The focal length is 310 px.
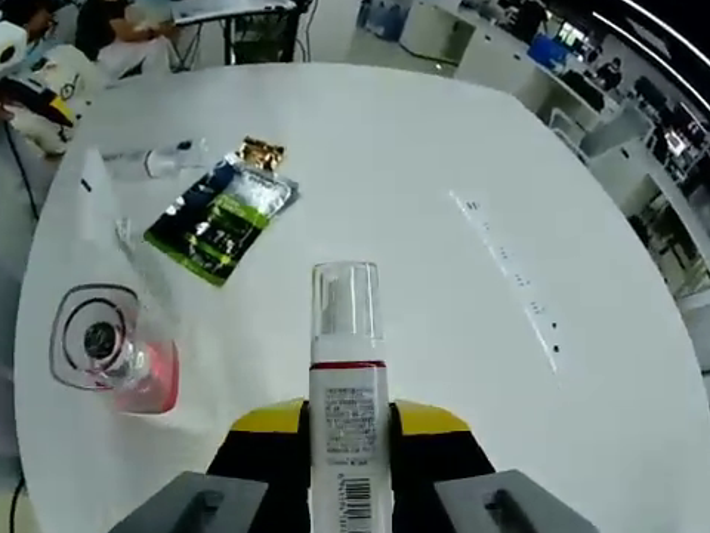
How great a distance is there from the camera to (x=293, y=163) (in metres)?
0.39

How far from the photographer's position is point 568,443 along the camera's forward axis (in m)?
0.25

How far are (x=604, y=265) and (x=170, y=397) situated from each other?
2.107 feet

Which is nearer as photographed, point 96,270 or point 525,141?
point 96,270

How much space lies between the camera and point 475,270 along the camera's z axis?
35.6cm

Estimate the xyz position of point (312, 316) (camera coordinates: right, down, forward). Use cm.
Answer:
(-1.6, 1.9, 11.8)

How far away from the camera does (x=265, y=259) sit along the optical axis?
30.0 cm

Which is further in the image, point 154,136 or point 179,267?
point 154,136

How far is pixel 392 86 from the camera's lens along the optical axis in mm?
612

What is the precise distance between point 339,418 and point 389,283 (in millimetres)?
228

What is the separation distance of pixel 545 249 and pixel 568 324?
127 millimetres

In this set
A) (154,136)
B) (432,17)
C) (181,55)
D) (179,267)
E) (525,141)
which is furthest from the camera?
(432,17)

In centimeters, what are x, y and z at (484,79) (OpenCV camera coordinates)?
(112.7, -162.3, 220.2)

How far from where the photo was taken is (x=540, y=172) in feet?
1.84

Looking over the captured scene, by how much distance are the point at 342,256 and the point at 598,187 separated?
78.3cm

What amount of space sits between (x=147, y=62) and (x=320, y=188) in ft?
5.40

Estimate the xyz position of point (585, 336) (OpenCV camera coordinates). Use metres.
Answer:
(0.320, 0.098, 0.343)

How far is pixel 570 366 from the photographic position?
0.31 meters

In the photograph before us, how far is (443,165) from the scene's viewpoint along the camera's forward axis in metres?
0.47

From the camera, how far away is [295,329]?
269mm

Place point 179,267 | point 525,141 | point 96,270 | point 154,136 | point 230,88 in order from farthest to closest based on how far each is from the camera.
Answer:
point 525,141, point 230,88, point 154,136, point 179,267, point 96,270

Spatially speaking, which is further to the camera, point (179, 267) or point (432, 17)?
point (432, 17)
